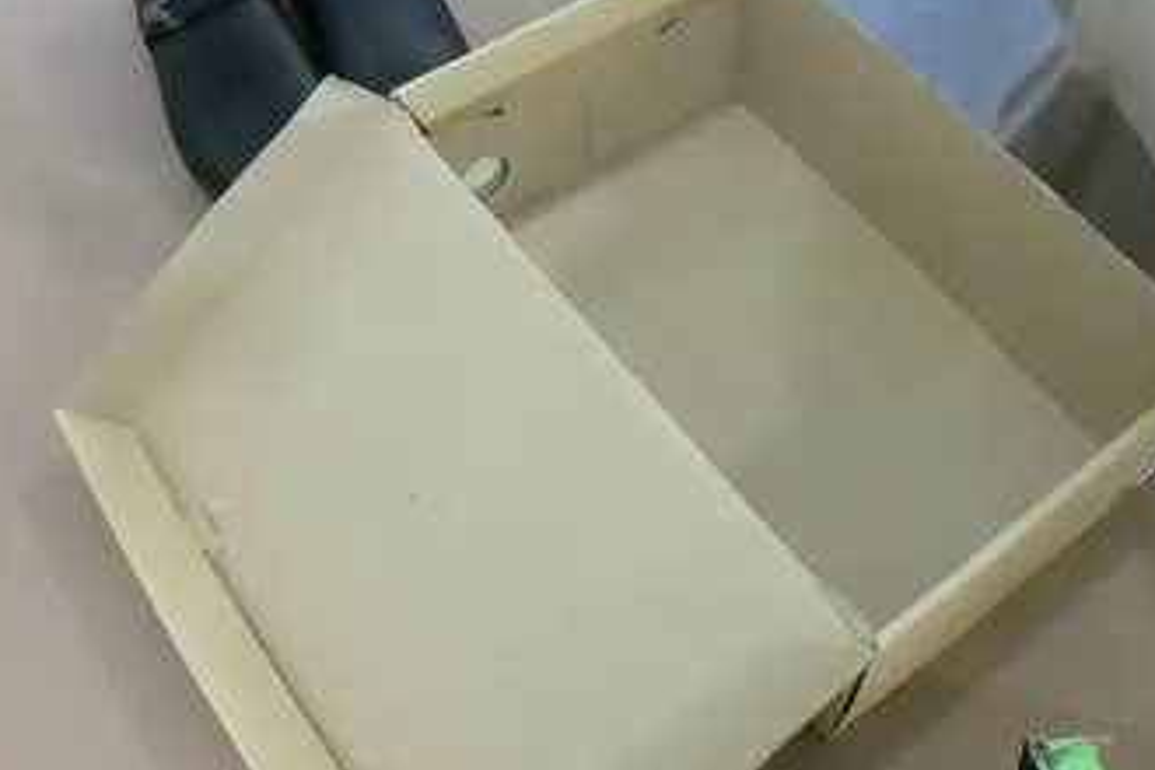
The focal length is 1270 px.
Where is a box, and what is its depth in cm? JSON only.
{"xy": [607, 397], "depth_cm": 47.4}
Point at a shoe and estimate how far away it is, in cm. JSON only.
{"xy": [365, 1], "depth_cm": 67.9}
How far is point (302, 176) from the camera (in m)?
0.55
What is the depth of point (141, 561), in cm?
51.8
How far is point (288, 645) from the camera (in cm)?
52.7
